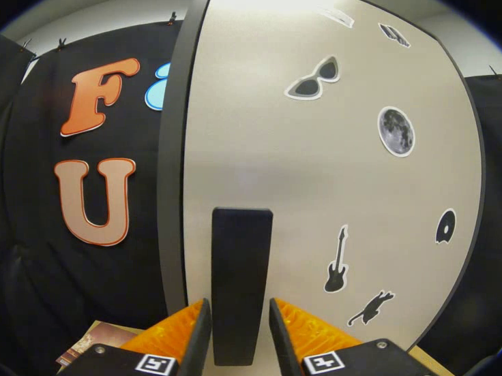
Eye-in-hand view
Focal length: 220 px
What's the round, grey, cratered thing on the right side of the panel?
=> It's a sticker of the moon.
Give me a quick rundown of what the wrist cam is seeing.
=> The gripper is facing a pale panel with a tall dark bar on it and several stickers stuck to its surface. Black fabric hangs on either side, and large decorative letters are on the left part of it. The gripper's two orange-padded fingers show at the bottom.
How much jaw opening does the tall dark handle at 241,281 require? Reply in plain English.
=> Probably around 2.9 centimetres.
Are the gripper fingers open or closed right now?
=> They're open, with a gap between them.
Taking depth into account, what's the distance between the guitar at 335,268 and the moon at 396,131? Reply in plain English.
=> Best guess: 12.6 centimetres.
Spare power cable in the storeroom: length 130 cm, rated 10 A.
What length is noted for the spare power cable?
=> The spare power cable is noted as 130 cm long.
